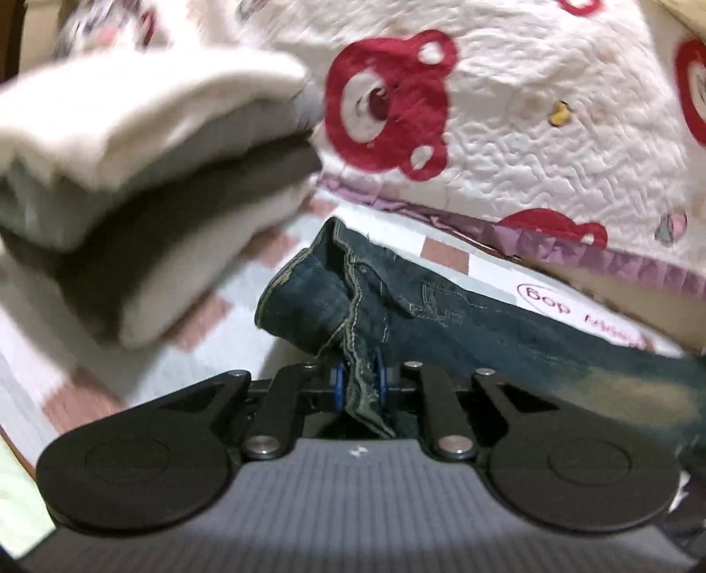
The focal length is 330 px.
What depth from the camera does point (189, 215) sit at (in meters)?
0.272

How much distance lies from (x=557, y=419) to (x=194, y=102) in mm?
259

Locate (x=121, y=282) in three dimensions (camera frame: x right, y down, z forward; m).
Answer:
(-0.188, 0.000, 0.215)

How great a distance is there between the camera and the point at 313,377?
0.348 ft

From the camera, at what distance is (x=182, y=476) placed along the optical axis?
1.88 inches

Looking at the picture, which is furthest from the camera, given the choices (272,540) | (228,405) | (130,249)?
(130,249)

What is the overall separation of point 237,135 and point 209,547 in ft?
1.036

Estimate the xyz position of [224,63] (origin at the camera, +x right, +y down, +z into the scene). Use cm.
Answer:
(-10.2, -16.9, 19.8)

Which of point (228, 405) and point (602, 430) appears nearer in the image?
point (602, 430)

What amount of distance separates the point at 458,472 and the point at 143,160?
23.0cm

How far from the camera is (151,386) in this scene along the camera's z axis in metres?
0.235

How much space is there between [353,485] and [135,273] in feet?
0.833

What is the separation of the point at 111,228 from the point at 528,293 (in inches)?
20.18

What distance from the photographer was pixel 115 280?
210 millimetres

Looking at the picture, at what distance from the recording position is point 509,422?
0.067 m

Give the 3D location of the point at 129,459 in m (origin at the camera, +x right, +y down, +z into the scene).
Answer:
(-0.046, 0.036, 0.048)

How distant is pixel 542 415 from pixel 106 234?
28.0cm

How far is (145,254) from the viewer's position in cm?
23.3

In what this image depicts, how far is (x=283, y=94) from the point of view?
28.3 cm

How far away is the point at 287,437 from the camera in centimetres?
6.5

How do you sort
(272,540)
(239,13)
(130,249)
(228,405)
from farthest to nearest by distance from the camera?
1. (239,13)
2. (130,249)
3. (228,405)
4. (272,540)

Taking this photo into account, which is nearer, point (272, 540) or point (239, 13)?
point (272, 540)

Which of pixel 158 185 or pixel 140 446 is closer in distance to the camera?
pixel 140 446
